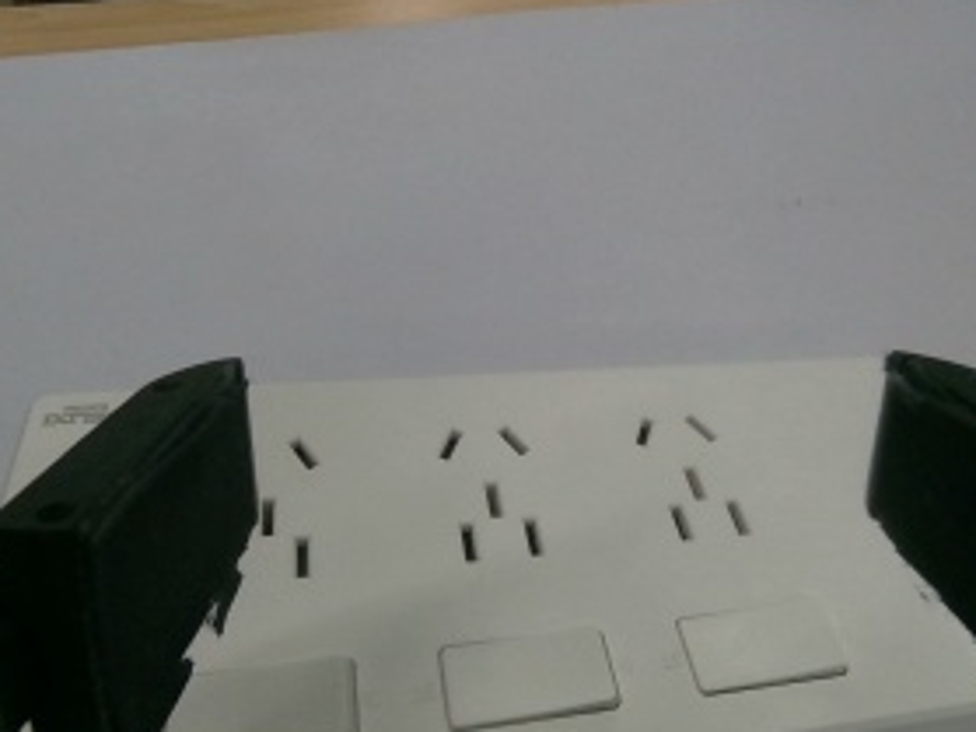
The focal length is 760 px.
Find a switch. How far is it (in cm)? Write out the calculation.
Position in the image: (526, 677)
Edges: (444, 690), (610, 666)
Size in the image = sqrt((610 - 444)^2 + (690 - 666)^2) = 168 px
Physical size: about 2.9 cm
Distance from the camera = focal length * physical size / size in the image = 760 * 2.9 / 168 = 13.1 cm
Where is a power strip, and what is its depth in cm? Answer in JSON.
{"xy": [578, 576], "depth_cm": 14.2}
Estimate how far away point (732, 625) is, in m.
0.14
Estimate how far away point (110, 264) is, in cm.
21.9
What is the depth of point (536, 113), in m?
0.31
